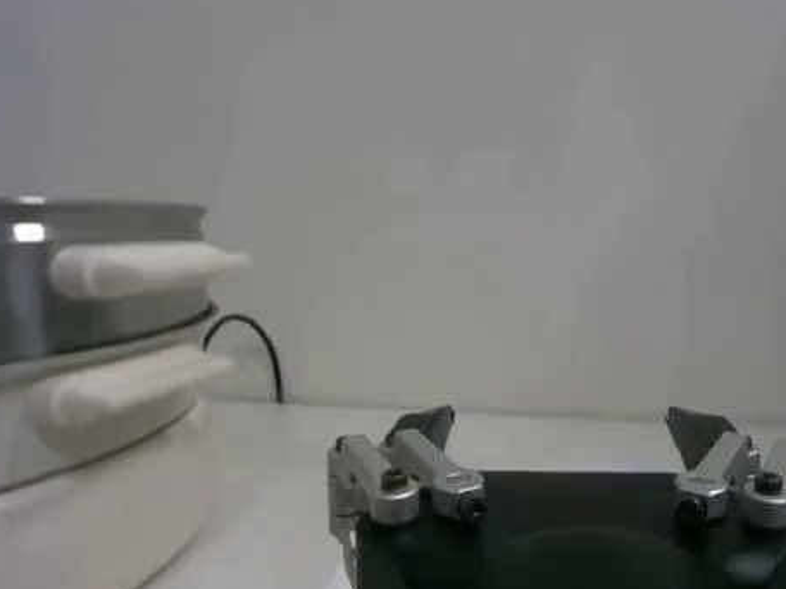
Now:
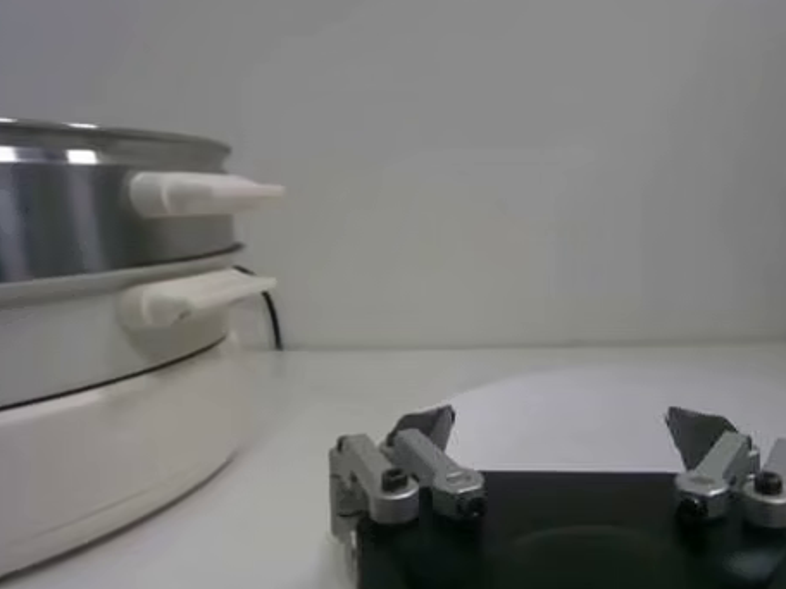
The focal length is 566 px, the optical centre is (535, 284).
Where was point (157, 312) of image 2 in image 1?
[69, 412]
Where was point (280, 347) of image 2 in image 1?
[280, 398]
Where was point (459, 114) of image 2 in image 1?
[474, 161]
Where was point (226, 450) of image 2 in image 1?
[168, 549]
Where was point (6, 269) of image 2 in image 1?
out of view
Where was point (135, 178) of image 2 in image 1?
[57, 255]
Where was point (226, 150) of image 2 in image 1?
[199, 210]
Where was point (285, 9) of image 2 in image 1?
[300, 50]
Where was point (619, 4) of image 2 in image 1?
[651, 47]
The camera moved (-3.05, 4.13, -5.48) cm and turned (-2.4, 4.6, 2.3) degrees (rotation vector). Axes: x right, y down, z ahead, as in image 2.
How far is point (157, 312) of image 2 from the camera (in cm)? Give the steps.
Match in image 1: (69, 412)
Lens distortion: small
With the camera's turn undone = (69, 412) rotated by (2.4, -4.6, -2.3) degrees = (-2, 416)
Shift in x = -2 - 157 = -159 px
Pixels from centre = -2 - 535 = -537 px
Depth = (focal length · move right - pixels from centre · move ahead) / shift = (566 · (-3.05) - (-537) · (-5.48)) / (-159) = (-1726.3 - 2942.76) / (-159) = -4669.06 / (-159) = 29.4 cm
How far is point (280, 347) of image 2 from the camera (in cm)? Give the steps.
Match in image 1: (280, 398)
Lens distortion: small
With the camera's turn undone = (280, 398) rotated by (2.4, -4.6, -2.3) degrees = (230, 389)
Shift in x = 230 - 280 = -50 px
Pixels from centre = 230 - 535 = -305 px
Depth = (focal length · move right - pixels from centre · move ahead) / shift = (566 · (-3.05) - (-305) · (-5.48)) / (-50) = (-1726.3 - 1671.4) / (-50) = -3397.7 / (-50) = 68.0 cm
